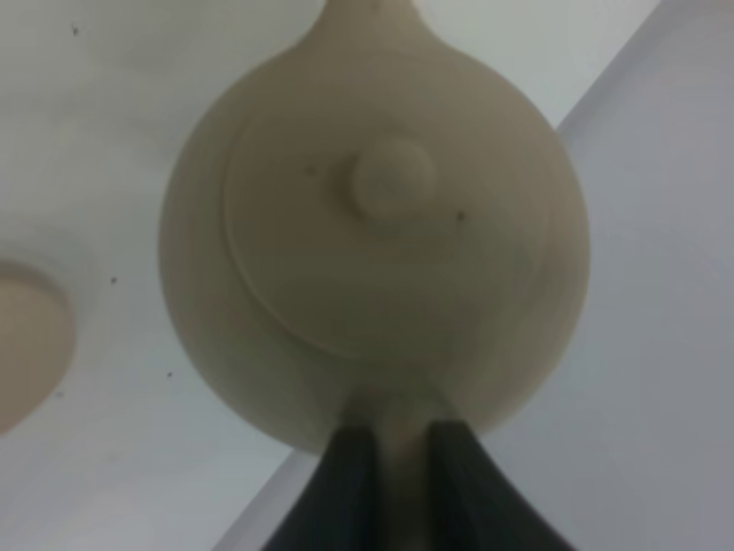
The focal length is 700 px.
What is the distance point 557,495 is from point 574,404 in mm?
68

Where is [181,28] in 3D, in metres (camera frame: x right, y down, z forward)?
(-0.063, -0.084, 0.238)

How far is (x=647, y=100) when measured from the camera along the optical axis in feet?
1.659

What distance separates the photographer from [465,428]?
111 millimetres

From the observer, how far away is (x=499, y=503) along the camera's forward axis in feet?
0.289

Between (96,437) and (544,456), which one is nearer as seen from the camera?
(96,437)

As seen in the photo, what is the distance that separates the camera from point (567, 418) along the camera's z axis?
1.701ft

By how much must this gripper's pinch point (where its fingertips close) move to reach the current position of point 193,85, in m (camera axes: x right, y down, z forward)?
(-0.067, -0.100, 0.137)

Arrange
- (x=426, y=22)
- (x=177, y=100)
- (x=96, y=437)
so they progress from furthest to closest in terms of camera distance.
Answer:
(x=96, y=437) > (x=426, y=22) > (x=177, y=100)

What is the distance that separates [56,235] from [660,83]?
0.419 metres

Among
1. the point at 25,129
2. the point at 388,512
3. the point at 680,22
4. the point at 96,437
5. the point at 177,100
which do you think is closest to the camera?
the point at 388,512

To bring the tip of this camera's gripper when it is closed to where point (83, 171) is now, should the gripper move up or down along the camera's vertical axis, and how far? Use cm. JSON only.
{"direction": "up", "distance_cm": 6.8}

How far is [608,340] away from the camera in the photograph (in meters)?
0.509

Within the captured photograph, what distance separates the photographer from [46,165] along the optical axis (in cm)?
24.3

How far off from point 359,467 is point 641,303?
447 mm

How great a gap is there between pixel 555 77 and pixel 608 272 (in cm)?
15.1

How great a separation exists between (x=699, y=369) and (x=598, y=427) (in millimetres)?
80

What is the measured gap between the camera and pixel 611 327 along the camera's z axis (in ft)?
1.666

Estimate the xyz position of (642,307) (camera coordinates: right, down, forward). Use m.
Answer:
(0.194, 0.022, 0.500)

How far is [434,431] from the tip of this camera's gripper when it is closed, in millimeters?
14

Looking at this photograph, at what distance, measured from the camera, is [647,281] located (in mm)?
500

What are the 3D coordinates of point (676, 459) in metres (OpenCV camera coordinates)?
(0.210, 0.126, 0.485)

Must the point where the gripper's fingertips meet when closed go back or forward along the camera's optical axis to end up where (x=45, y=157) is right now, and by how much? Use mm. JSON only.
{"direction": "forward", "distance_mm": 120}

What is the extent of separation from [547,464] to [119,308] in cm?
34.2

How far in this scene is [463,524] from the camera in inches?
3.35

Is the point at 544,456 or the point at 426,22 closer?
the point at 426,22
